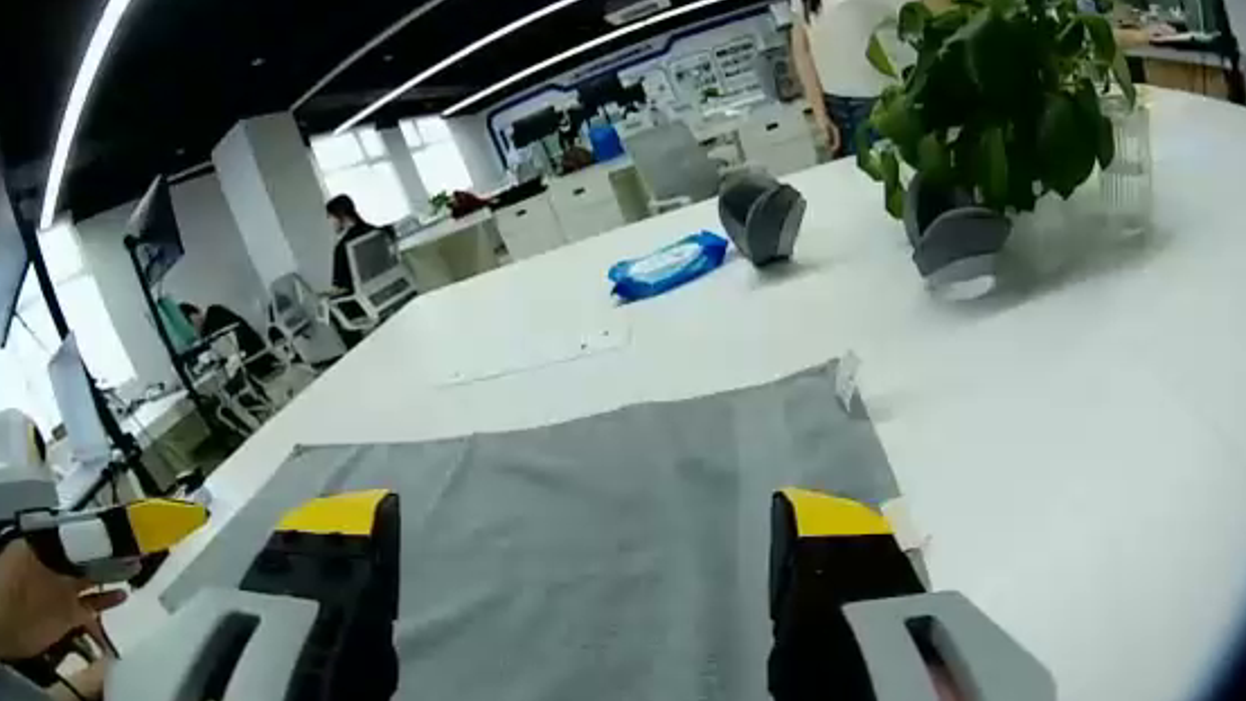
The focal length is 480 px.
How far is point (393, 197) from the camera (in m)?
5.927
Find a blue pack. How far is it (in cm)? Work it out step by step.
Location: (692, 255)
Edges: (613, 287), (727, 244)
Size in pixels = sqrt((727 - 613)**2 + (287 - 244)**2) = 122 px
Actual size ~ 17.7 cm
Distance = focal length * actual size / size in pixels = 480 * 17.7 / 122 = 69.6 cm
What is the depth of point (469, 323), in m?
0.890
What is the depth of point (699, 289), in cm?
61.8
